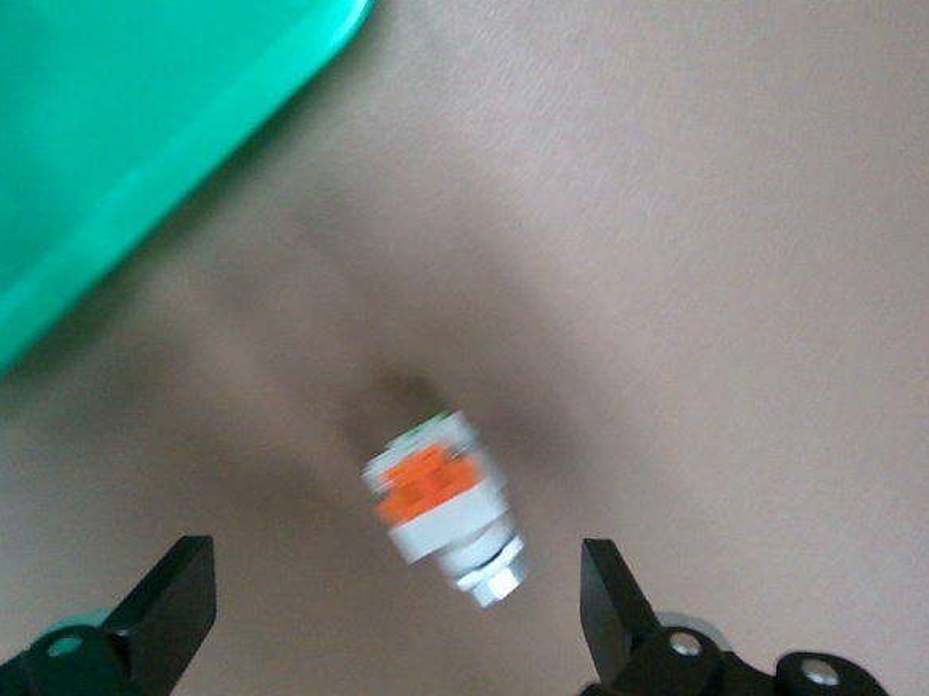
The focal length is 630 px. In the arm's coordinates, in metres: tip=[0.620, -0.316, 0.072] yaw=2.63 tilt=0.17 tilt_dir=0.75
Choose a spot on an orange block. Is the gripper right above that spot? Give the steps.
Orange block: at (442, 505)
Going straight down, the gripper lands at: (416, 462)
Gap right in the image ≈ 0.009 m
Gap up in the image ≈ -0.016 m
Image right, in the arm's axes = (cos(yaw), sin(yaw)) = (cos(2.63), sin(2.63)) = (-0.872, 0.490)
Image up, in the arm's axes = (-sin(yaw), cos(yaw)) = (-0.490, -0.872)
Move = gap right * image right + gap up * image up = 0.009 * (-0.872, 0.490) + (-0.016) * (-0.490, -0.872) = (0.000, 0.018) m
Target = tip + move = (0.620, -0.316) + (0.000, 0.018) = (0.620, -0.298) m
Length of the move = sqrt(0.000^2 + 0.018^2) = 0.018 m
Lined up (within 0.02 m)? 0.018 < 0.02, so yes
